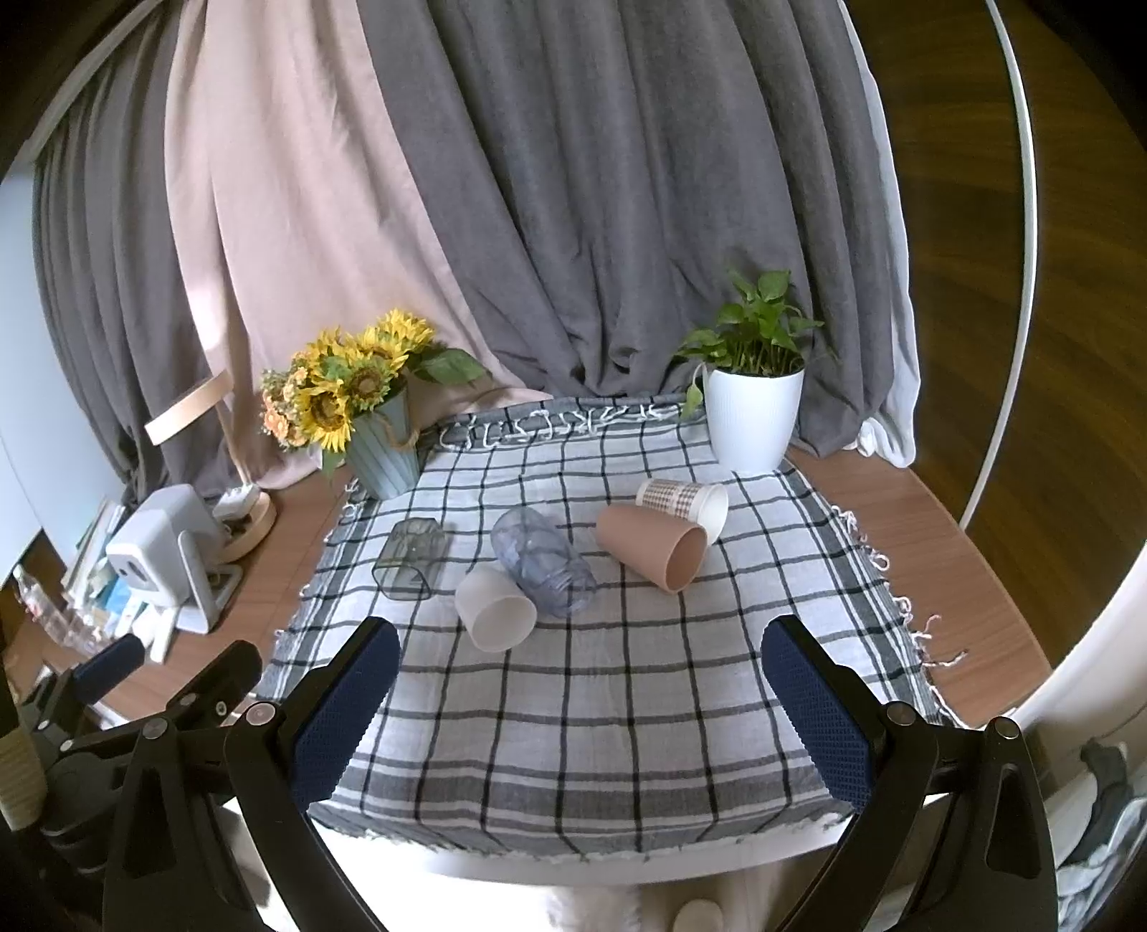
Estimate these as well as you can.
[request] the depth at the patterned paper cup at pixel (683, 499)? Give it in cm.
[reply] 47.4
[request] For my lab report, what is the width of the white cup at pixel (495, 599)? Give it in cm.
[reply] 8.4
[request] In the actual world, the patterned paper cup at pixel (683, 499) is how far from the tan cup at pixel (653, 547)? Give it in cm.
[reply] 7.7
